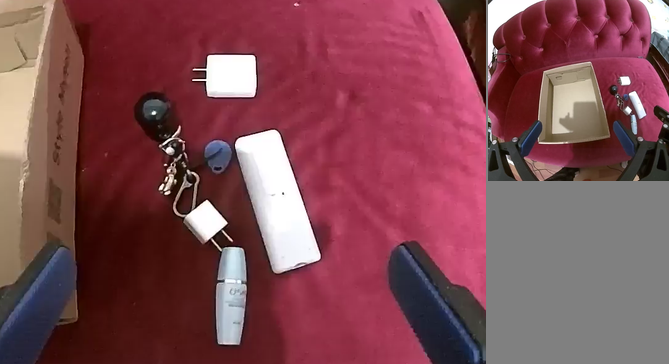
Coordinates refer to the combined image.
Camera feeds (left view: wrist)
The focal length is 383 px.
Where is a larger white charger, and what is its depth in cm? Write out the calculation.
Pixel: (233, 75)
Edge pixels: (204, 76), (256, 76)
Size in pixels = 256 - 204 = 52 px
Physical size ≈ 5.3 cm
Depth = focal length · physical size / size in pixels = 383 · 5.3 / 52 = 39.0 cm
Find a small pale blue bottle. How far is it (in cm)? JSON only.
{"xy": [231, 294], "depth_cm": 30.1}
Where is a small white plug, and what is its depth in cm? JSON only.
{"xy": [206, 220], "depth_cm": 32.8}
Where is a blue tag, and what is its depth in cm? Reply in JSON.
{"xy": [217, 151], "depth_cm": 37.1}
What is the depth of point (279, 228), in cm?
33.7
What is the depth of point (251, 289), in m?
0.322
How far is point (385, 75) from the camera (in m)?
0.425
